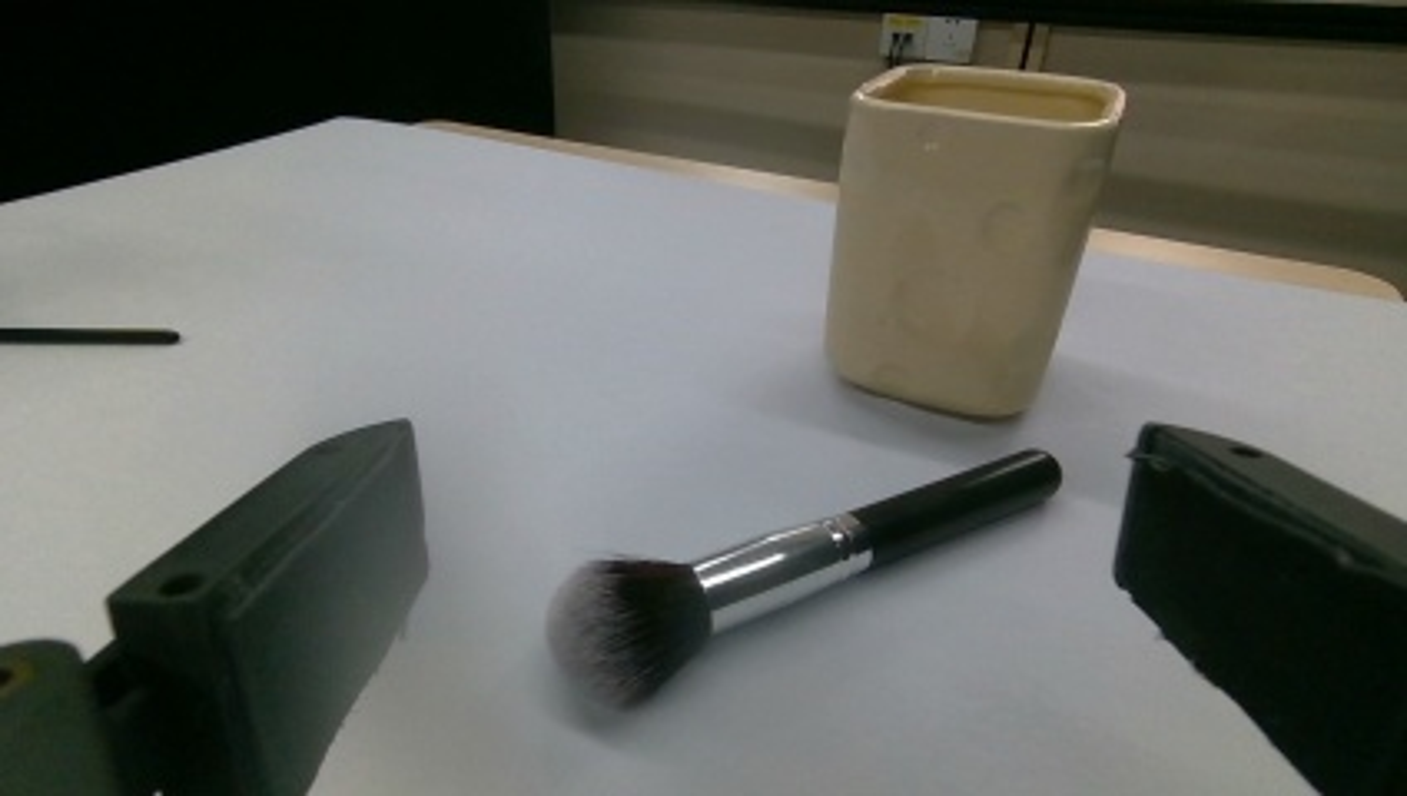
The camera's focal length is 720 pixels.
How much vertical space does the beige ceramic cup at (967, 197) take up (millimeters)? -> 109 millimeters
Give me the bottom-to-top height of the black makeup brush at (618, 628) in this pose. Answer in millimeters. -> 25 millimeters
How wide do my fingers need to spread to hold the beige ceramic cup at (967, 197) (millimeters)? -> 76 millimeters
